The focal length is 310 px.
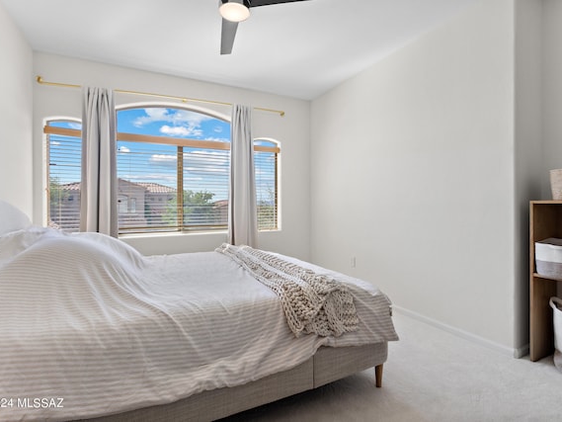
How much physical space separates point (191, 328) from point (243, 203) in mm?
2638

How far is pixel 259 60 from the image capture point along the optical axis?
10.7ft

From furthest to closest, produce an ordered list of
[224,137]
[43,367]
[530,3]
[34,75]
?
[224,137]
[34,75]
[530,3]
[43,367]

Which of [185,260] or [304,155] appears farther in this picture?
[304,155]

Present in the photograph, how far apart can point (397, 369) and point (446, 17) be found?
2750 millimetres

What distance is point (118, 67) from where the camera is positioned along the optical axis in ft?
11.2

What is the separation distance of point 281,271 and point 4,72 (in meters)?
2.60

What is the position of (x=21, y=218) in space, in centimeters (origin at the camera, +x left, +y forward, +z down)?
(189, 232, 6)

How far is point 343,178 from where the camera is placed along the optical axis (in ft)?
12.6

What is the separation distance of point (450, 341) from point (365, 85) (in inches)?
106

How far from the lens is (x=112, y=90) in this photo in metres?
3.35

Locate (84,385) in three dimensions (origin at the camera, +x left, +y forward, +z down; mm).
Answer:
(699, 1126, 624)

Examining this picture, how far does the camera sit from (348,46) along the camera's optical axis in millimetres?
2940

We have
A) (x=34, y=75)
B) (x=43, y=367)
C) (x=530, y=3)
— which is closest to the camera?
(x=43, y=367)

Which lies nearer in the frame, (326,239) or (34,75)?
(34,75)

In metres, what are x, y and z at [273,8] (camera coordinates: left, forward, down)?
(0.06, 2.36, -1.55)

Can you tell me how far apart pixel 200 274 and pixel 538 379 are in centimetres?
222

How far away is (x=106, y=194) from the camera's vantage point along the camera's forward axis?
3262 millimetres

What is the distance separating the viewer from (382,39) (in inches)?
110

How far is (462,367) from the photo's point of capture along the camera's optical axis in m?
1.99

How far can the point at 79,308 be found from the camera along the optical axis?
1.33m

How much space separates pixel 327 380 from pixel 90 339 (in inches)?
44.7

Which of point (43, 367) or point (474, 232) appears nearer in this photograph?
point (43, 367)
